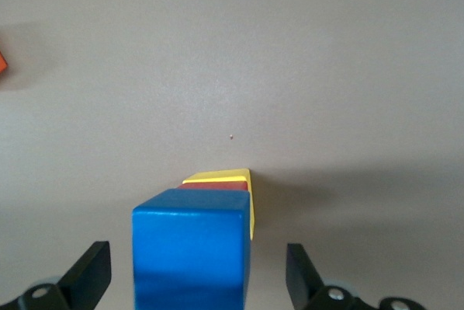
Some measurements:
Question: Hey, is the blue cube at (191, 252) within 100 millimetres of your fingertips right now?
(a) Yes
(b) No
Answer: a

